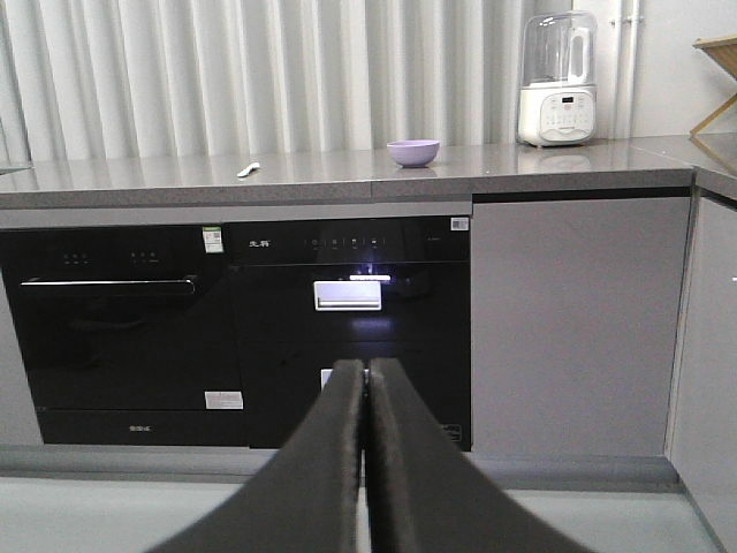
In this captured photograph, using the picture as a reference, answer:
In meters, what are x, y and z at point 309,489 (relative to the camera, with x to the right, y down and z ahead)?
(-0.007, 0.029, 0.071)

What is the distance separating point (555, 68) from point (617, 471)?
1110 mm

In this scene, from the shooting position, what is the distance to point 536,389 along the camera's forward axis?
140.1 centimetres

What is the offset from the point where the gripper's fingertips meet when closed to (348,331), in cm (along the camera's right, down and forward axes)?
(-5.0, 15.1, 128.8)

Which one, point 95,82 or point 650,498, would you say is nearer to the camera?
point 650,498

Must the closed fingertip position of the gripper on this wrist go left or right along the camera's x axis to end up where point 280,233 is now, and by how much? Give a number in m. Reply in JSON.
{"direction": "left", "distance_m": 0.208}

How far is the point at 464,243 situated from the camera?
1307 mm

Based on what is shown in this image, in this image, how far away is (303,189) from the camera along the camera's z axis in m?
1.30

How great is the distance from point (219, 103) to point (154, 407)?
1003 mm

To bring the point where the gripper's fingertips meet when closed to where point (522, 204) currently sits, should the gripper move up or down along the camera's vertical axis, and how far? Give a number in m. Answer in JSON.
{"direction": "up", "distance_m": 0.148}

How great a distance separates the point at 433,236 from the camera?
4.299 ft

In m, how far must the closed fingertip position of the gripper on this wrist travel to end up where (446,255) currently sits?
1.21

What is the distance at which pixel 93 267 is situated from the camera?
142.0cm

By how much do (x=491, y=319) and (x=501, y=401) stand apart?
22.4 centimetres

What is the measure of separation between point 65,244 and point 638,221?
52.62 inches

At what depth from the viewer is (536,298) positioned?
1.32 m

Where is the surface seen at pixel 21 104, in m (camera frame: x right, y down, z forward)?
(-1.207, -0.535, 2.000)

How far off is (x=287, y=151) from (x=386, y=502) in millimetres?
1901

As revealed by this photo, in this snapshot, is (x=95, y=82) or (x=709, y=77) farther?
(x=95, y=82)

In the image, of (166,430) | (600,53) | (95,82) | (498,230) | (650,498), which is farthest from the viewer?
(95,82)

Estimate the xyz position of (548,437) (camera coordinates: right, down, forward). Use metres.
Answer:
(0.451, 0.450, 1.441)

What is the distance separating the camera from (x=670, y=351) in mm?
1334

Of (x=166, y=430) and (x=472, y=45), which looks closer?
(x=166, y=430)

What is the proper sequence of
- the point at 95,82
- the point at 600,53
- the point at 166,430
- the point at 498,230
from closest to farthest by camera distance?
the point at 498,230, the point at 166,430, the point at 600,53, the point at 95,82

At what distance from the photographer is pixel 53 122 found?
2030mm

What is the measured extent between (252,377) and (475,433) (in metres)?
0.59

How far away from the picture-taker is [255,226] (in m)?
1.35
